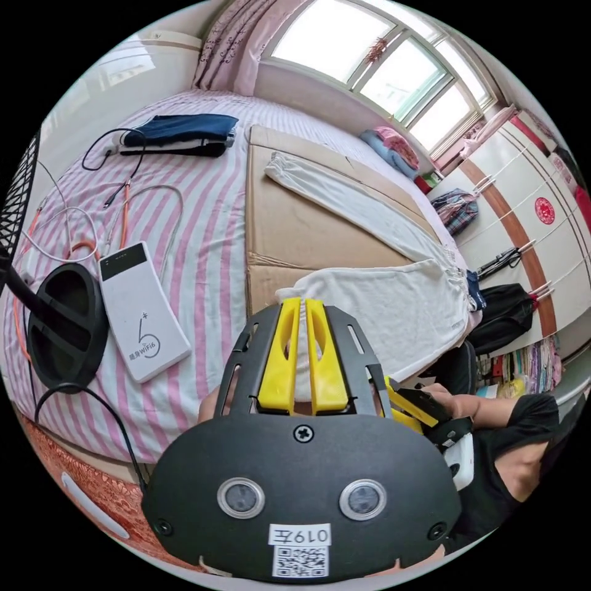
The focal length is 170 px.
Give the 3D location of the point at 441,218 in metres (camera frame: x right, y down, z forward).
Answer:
(2.321, -1.329, 2.021)

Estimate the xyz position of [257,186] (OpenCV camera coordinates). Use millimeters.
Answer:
(-115, -328, 430)

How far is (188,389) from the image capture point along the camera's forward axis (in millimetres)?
210

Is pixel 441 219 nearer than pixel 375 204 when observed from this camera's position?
No

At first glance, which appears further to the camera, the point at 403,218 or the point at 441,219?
the point at 441,219

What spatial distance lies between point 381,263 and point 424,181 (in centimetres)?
354.1

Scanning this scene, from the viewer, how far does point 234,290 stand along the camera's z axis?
0.312 m

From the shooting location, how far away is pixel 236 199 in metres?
0.394

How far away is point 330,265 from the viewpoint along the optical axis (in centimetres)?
41.7

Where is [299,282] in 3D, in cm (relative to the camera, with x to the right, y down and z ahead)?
(0.4, -3.6, 33.2)

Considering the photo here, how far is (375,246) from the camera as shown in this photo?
557 mm

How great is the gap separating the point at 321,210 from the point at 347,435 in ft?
1.857

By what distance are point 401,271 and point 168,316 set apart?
2.211 feet

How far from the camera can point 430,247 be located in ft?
2.847

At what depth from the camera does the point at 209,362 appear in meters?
0.245

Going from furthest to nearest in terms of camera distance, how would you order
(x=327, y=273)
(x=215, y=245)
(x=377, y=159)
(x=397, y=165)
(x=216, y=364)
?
(x=397, y=165)
(x=377, y=159)
(x=327, y=273)
(x=215, y=245)
(x=216, y=364)

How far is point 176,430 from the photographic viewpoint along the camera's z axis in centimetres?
17.7

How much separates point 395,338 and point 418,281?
1.165ft

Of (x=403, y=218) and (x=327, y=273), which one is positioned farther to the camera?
(x=403, y=218)

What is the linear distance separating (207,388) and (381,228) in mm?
774

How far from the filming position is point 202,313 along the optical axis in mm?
273

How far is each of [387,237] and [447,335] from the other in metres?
0.528

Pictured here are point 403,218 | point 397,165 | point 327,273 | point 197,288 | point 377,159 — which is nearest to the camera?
point 197,288
